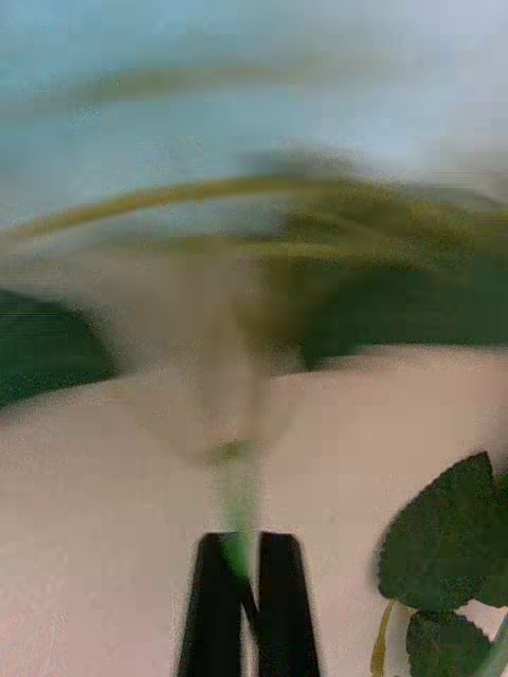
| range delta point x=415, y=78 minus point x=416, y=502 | -28 millimetres |
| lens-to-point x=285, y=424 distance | 119 millimetres |
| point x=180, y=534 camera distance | 115 millimetres |
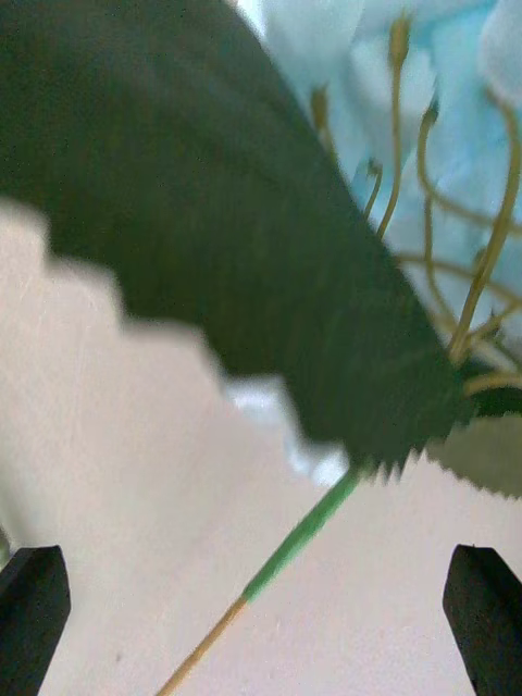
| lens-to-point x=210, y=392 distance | 136 millimetres |
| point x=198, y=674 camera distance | 134 millimetres |
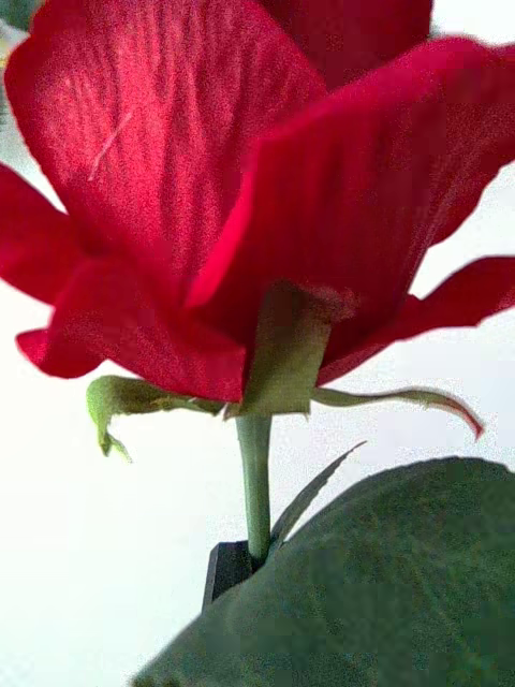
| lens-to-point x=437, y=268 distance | 180 millimetres |
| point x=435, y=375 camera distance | 177 millimetres |
